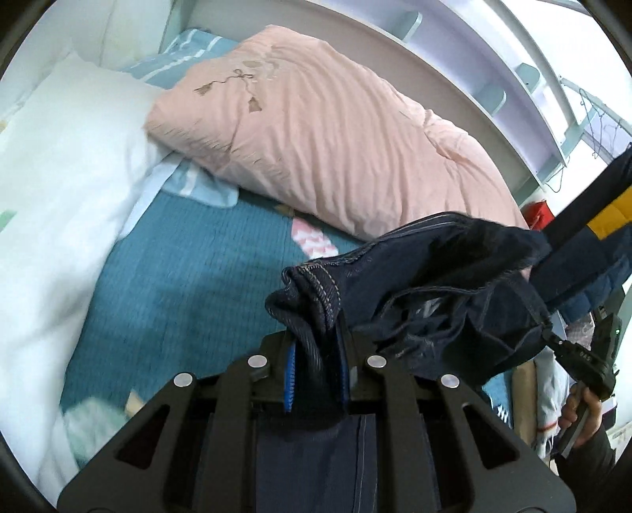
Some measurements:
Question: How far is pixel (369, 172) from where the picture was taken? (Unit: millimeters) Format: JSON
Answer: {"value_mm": 324}

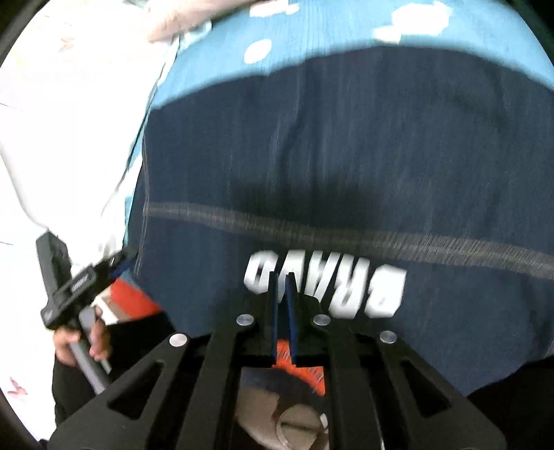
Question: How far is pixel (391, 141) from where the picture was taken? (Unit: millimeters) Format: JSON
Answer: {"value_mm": 100}

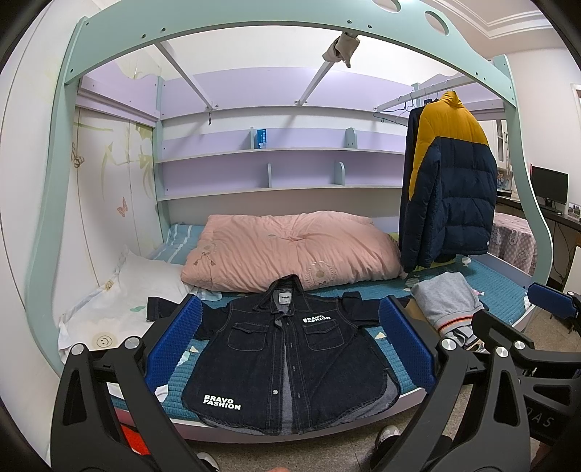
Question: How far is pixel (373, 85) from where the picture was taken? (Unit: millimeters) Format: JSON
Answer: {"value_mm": 1276}

